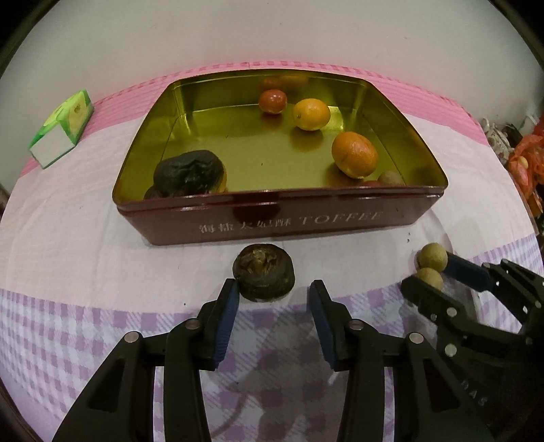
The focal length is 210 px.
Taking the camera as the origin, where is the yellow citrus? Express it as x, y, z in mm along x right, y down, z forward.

(36, -109, 174)

